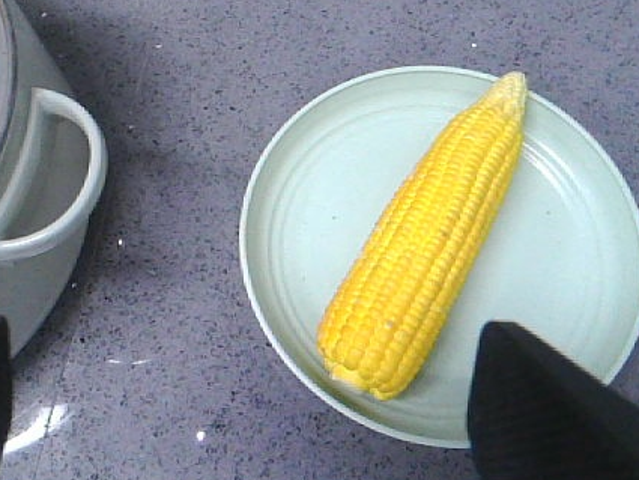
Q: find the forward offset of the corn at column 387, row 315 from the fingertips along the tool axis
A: Around 19.1 centimetres
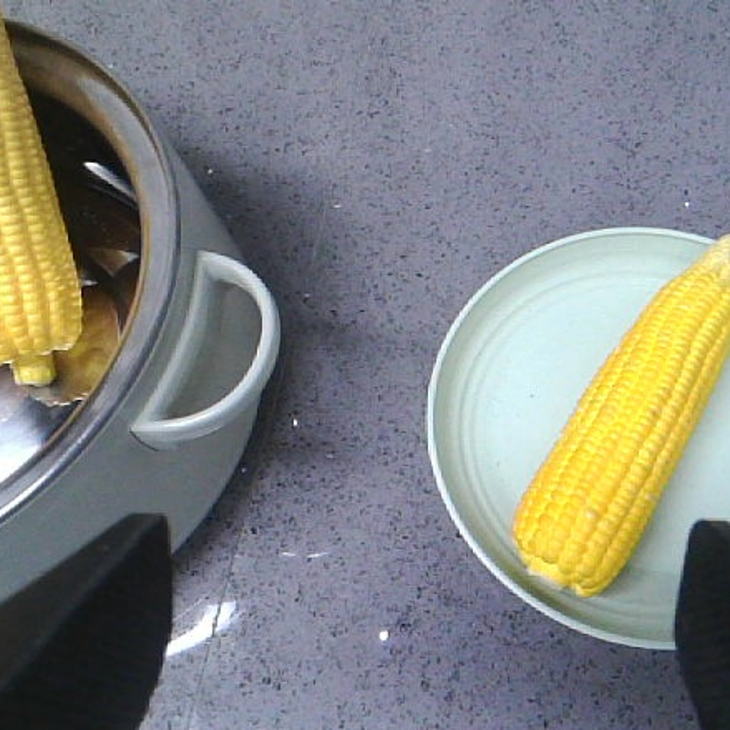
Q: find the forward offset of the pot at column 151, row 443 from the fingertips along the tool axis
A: Around 15.9 centimetres
